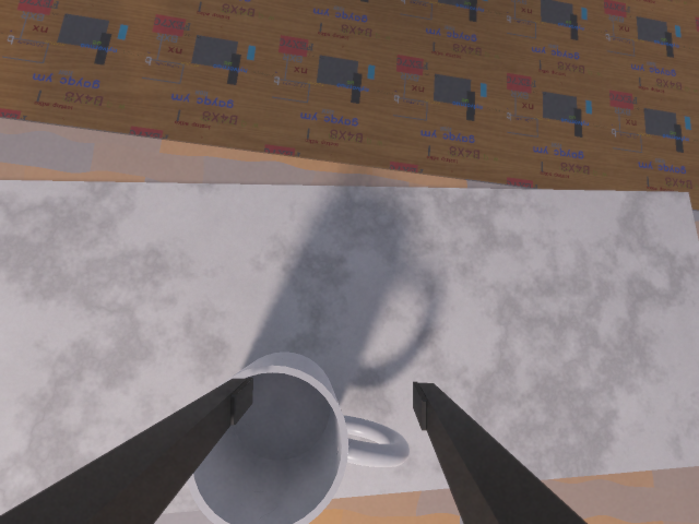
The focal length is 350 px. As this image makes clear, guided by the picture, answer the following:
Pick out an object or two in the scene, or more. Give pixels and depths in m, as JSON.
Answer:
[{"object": "mug", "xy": [287, 448], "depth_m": 0.217}]

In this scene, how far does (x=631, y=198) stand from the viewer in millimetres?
283

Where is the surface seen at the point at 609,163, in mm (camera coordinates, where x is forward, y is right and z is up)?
(1205, 897, 340)

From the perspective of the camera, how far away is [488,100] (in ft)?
3.912

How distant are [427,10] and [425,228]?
51.83 inches

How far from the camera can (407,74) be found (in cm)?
117.4

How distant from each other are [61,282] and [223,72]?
3.564 ft

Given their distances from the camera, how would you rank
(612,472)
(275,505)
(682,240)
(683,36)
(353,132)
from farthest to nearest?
(683,36), (353,132), (682,240), (612,472), (275,505)

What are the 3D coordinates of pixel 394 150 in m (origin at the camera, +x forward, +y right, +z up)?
(1.119, 0.145, 0.358)

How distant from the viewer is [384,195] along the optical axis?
258 mm

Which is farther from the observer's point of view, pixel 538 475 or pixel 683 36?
pixel 683 36

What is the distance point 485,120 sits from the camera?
46.34 inches

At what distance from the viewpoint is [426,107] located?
1.160 metres

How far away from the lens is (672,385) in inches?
10.16

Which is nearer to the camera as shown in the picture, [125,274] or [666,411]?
[125,274]

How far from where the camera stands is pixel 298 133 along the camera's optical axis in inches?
42.93

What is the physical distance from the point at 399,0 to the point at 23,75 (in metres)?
1.202

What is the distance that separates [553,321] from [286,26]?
1266mm
